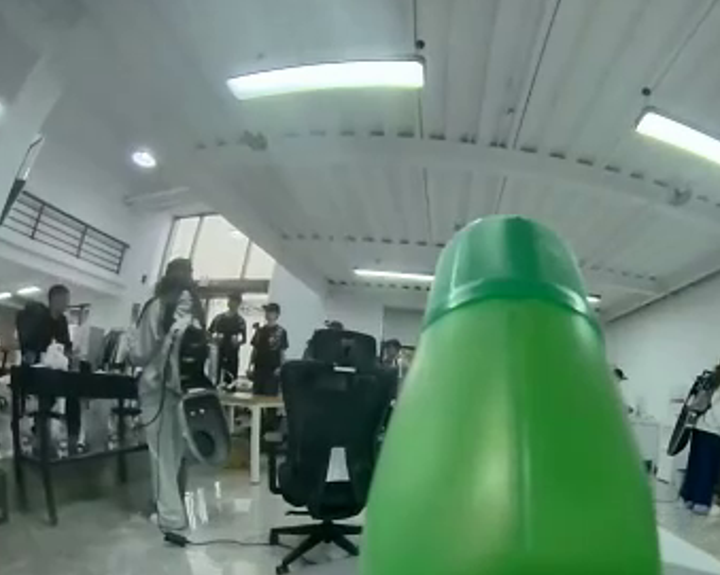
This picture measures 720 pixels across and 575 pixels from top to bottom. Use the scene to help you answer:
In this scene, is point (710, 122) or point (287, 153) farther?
point (287, 153)

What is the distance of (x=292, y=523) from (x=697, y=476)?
3.419m

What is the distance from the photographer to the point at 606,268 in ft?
11.792

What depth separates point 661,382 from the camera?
2.886 metres

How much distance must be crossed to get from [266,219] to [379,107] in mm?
2460

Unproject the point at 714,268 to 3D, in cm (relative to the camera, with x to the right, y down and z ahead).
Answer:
(376.3, -55.8, 222.2)

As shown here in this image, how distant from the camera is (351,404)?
4.636ft

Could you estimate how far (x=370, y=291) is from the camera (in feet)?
18.248

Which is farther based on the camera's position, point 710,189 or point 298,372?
point 710,189

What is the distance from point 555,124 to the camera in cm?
205.6

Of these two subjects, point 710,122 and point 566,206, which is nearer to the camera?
point 710,122

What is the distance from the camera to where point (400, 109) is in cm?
244.6

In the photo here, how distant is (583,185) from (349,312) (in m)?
4.062

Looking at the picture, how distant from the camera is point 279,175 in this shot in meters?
3.552

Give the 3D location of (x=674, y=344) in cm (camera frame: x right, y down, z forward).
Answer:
(400.2, 49.0, 281.6)

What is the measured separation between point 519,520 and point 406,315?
534.7 cm

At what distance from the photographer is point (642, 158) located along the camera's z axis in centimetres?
191.1

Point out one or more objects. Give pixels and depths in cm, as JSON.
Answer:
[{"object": "bottle", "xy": [510, 520], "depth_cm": 3.8}]
